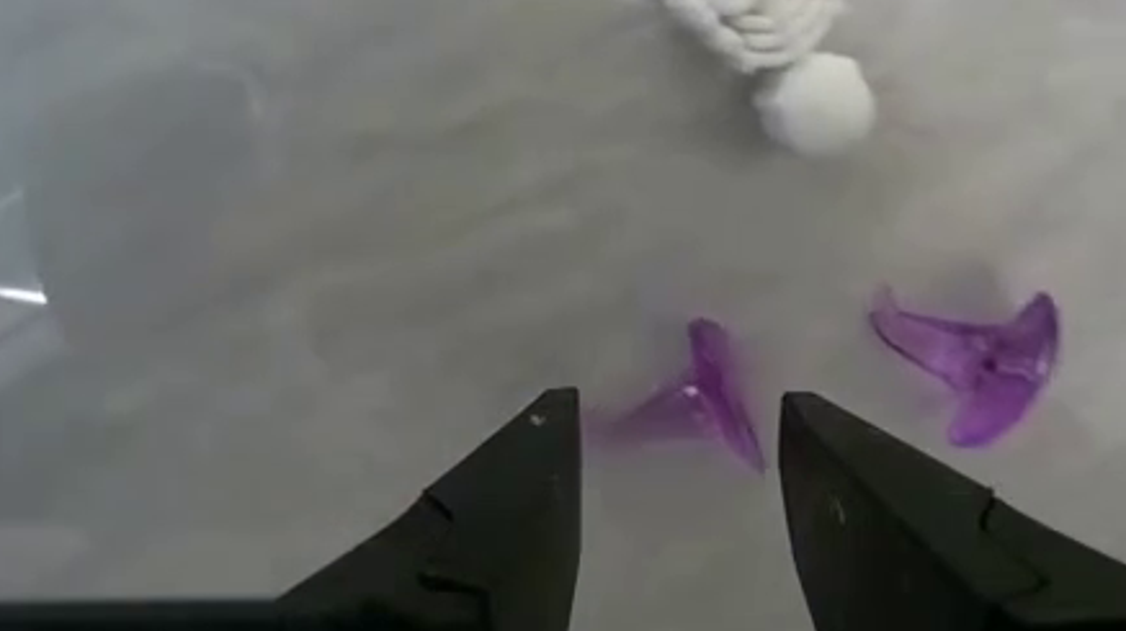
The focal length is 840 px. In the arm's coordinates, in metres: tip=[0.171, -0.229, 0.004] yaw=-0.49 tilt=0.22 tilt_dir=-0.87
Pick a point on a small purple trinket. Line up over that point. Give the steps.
Small purple trinket: pixel (694, 405)
Spot straight below the gripper: (670, 397)
Error right in the picture ~ 0.004 m
Error up in the picture ~ -0.001 m
Picture right, in the arm's axes = (cos(yaw), sin(yaw)) = (cos(-0.49), sin(-0.49)) = (0.882, -0.471)
Picture up, in the arm's axes = (-sin(yaw), cos(yaw)) = (0.471, 0.882)
Move = error right * picture right + error up * picture up = 0.004 * (0.882, -0.471) + (-0.001) * (0.471, 0.882) = (0.003, -0.003) m
Target = tip + move = (0.171, -0.229) + (0.003, -0.003) = (0.174, -0.232) m
Length of the move = sqrt(0.003**2 + (-0.003)**2) = 0.004 m
Already lined up (within 0.02 m)? 0.004 < 0.02, so yes
